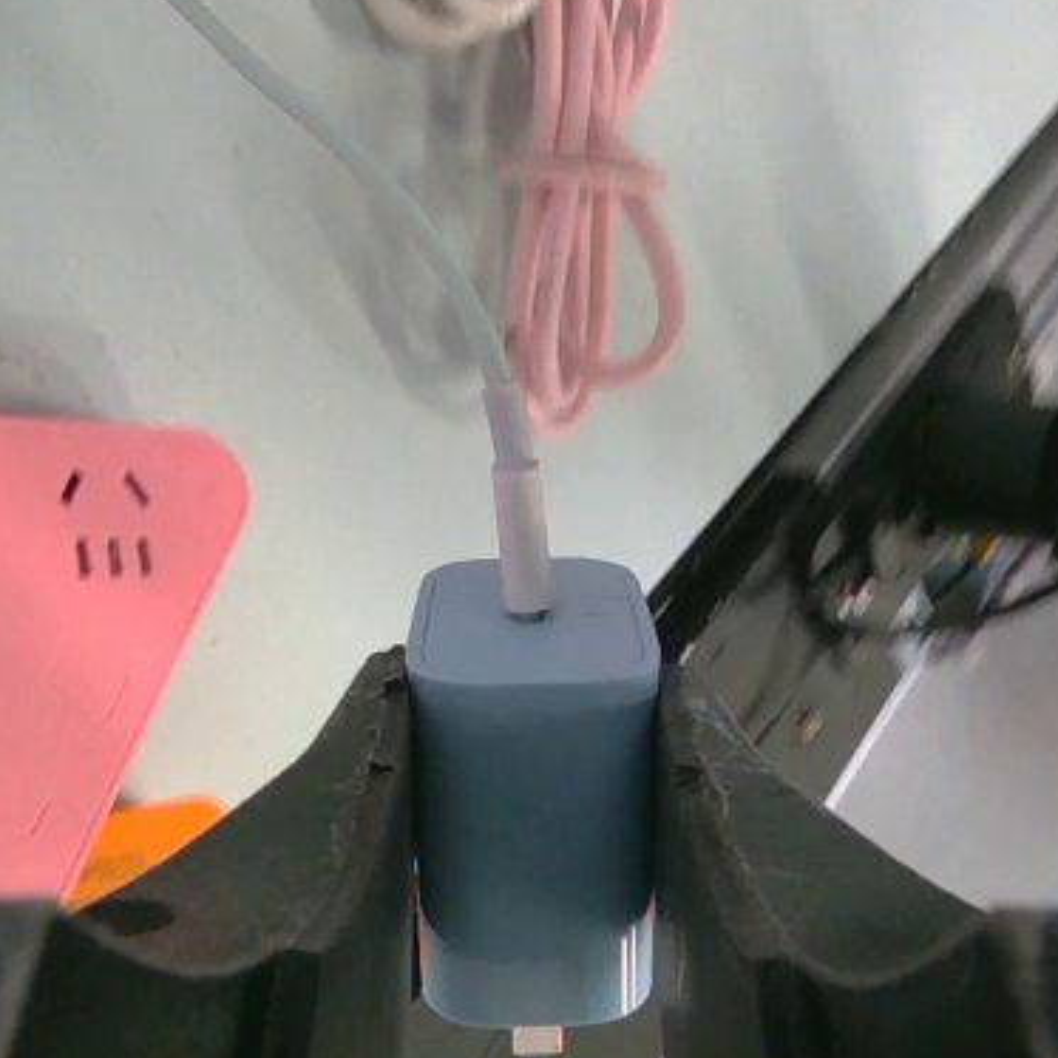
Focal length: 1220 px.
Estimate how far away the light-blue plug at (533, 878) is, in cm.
13.3
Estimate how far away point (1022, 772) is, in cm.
66.6
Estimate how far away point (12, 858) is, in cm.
21.0
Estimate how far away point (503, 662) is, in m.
0.129
